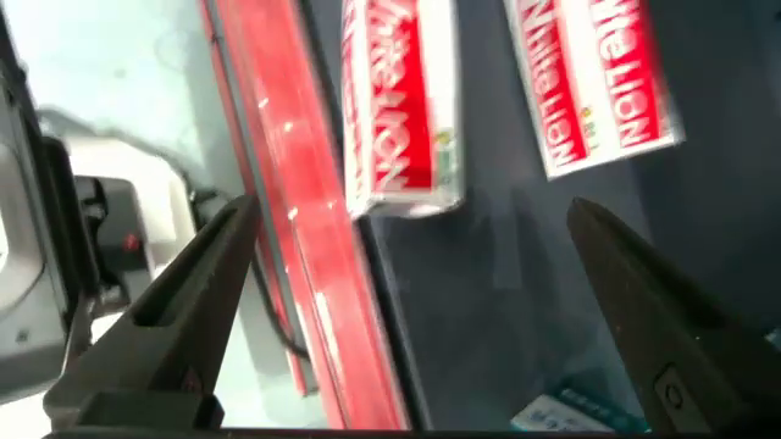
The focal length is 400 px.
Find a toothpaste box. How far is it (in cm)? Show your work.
Pixel: (603, 115)
Edges: (526, 89), (655, 57)
Size in the image = √((655 - 526)² + (89 - 57)²) = 133 px
Physical size ≈ 5.8 cm
Distance from the camera = focal length · physical size / size in the image = 400 · 5.8 / 133 = 17.4 cm
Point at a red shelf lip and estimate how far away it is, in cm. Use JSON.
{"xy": [283, 105], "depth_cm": 18.1}
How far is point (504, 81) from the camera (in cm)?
20.8
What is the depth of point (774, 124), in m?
0.254
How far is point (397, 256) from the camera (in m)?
0.192
